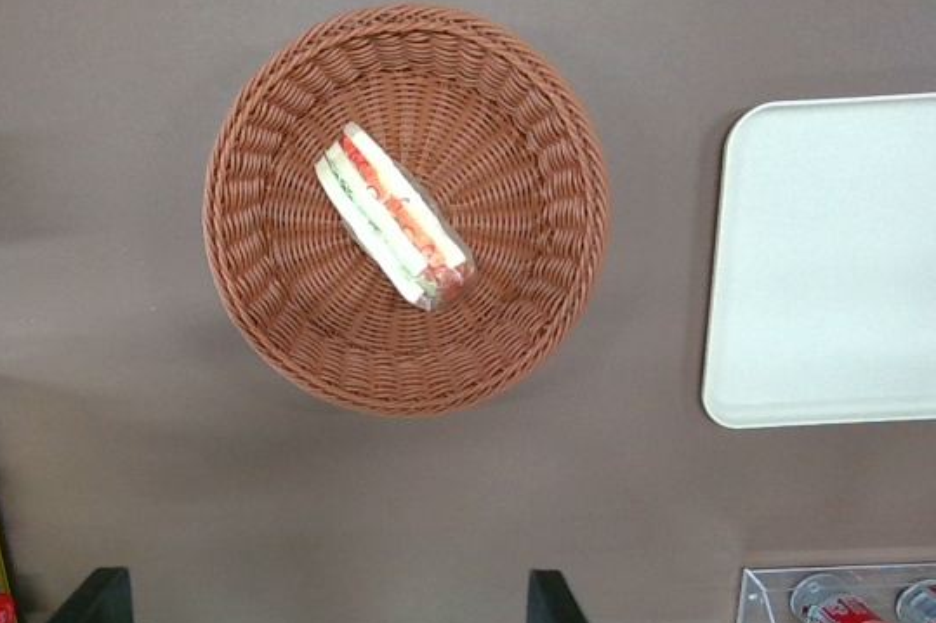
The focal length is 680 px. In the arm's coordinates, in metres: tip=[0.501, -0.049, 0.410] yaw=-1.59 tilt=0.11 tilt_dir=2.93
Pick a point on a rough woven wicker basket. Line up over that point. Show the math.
Rough woven wicker basket: pixel (280, 313)
Going straight down, the gripper lands at: (376, 296)
Error right in the picture ≈ -0.077 m
Error up in the picture ≈ -0.011 m
Picture right, in the arm's axes = (cos(yaw), sin(yaw)) = (cos(-1.59), sin(-1.59)) = (-0.019, -1.000)
Picture up, in the arm's axes = (-sin(yaw), cos(yaw)) = (1.000, -0.019)
Move = error right * picture right + error up * picture up = -0.077 * (-0.019, -1.000) + (-0.011) * (1.000, -0.019) = (-0.010, 0.077) m
Target = tip + move = (0.501, -0.049) + (-0.010, 0.077) = (0.491, 0.028) m
Length of the move = sqrt((-0.010)^2 + 0.077^2) = 0.078 m
Lined up before moving (within 0.02 m)? 0.078 >= 0.02, so no
